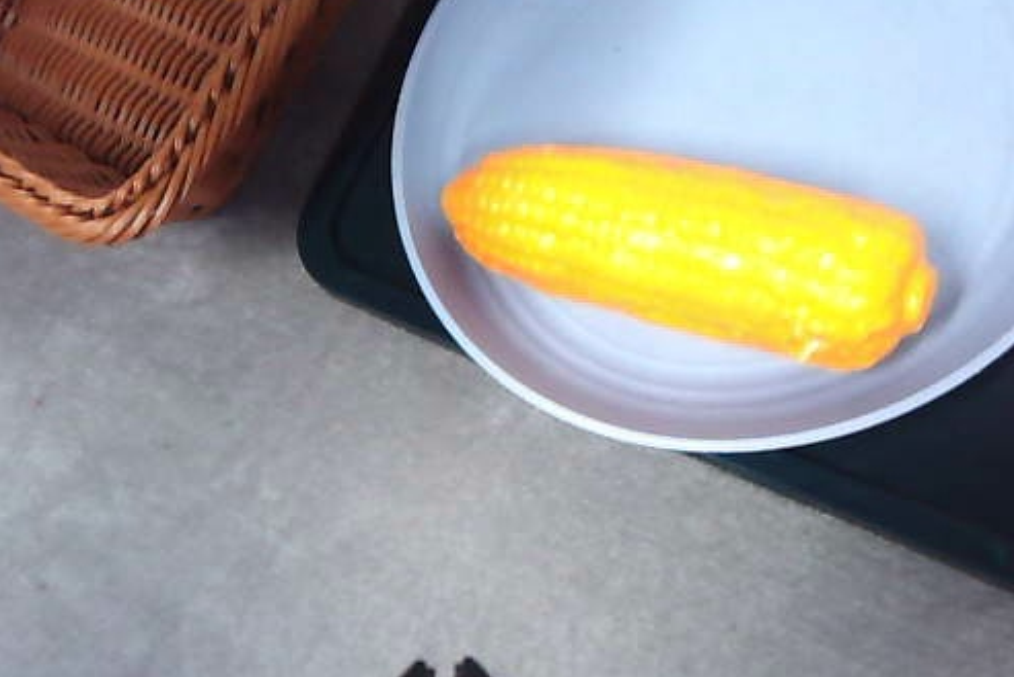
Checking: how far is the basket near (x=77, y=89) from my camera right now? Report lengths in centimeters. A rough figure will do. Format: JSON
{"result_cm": 36}
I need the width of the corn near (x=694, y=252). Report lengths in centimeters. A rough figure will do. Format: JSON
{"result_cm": 4}
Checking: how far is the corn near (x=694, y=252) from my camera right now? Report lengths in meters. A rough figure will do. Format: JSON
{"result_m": 0.24}
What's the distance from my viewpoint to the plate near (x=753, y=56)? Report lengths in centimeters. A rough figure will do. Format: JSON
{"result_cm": 29}
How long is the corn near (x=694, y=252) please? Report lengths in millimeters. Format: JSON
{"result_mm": 136}
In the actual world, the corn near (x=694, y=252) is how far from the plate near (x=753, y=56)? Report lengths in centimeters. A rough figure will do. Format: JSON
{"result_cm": 9}
